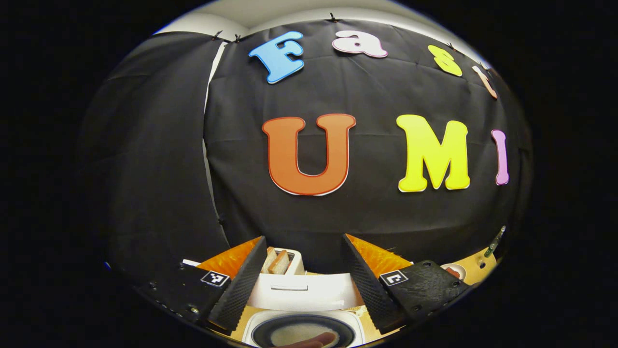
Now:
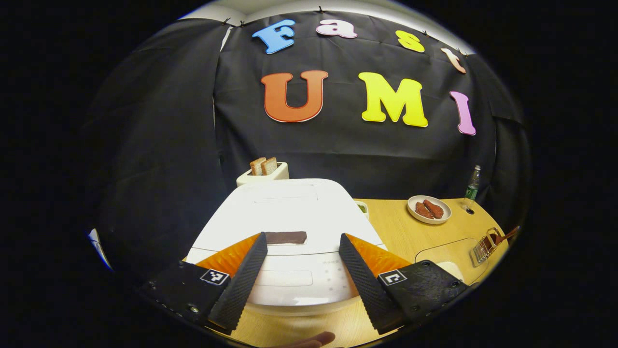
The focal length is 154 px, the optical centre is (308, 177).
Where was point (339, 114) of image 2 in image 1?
[368, 183]
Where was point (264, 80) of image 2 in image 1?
[266, 129]
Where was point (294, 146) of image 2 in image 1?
[310, 224]
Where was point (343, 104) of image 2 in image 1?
[374, 168]
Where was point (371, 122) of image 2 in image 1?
[408, 193]
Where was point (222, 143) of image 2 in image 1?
[222, 207]
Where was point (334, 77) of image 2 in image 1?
[364, 124]
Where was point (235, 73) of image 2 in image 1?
[229, 115]
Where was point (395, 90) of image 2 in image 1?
[440, 140]
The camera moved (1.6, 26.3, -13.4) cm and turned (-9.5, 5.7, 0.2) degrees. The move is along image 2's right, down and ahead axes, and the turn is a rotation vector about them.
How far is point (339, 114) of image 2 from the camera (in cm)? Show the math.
Match in image 1: (368, 183)
Lens distortion: too large to triangulate
Depth ~ 62.2 cm
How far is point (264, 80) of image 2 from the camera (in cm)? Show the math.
Match in image 1: (266, 129)
Lens distortion: too large to triangulate
Depth ~ 60.4 cm
